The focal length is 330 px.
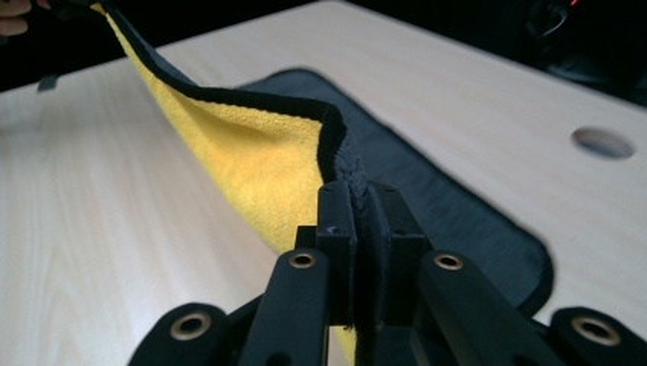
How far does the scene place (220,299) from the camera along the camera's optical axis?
0.727 ft

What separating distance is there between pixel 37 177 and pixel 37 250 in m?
0.104

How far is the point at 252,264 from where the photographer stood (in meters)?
0.240

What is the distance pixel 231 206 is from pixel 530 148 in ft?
0.916

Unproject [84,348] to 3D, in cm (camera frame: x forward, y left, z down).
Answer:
(20.5, 14.8, 10.3)

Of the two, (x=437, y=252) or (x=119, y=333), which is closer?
(x=437, y=252)

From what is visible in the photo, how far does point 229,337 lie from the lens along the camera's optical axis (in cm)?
5.5

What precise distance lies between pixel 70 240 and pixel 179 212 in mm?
86

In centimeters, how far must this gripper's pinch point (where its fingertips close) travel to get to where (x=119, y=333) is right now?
19.2

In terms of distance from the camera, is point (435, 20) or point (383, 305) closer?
point (383, 305)

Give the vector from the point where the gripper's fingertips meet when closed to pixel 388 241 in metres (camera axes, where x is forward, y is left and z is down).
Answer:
(-0.040, -0.005, 0.006)

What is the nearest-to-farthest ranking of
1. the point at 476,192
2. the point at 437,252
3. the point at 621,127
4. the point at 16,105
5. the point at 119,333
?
the point at 437,252 < the point at 119,333 < the point at 476,192 < the point at 621,127 < the point at 16,105

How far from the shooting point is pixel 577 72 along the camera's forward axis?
1.735 m

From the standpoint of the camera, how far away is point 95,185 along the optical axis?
311 millimetres

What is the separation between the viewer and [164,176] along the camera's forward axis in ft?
1.031

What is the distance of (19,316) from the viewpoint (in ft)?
0.732

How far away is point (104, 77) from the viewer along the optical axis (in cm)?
47.4

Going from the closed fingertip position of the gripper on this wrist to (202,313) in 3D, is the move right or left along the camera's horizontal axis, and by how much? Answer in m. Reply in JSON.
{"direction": "left", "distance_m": 0.029}

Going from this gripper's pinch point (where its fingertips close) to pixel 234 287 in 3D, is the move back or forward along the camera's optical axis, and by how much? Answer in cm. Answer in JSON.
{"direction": "forward", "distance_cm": 11.5}

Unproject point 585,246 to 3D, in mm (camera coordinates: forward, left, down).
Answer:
(234, -186, 45)

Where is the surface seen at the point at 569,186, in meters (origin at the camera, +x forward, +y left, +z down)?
(0.274, -0.205, 0.003)

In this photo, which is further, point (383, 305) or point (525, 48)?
point (525, 48)

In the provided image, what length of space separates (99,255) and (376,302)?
0.838ft

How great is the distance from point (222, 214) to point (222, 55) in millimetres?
322

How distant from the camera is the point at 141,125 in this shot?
379 millimetres

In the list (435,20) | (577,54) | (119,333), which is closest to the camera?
(119,333)

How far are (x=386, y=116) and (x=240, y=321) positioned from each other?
0.325m
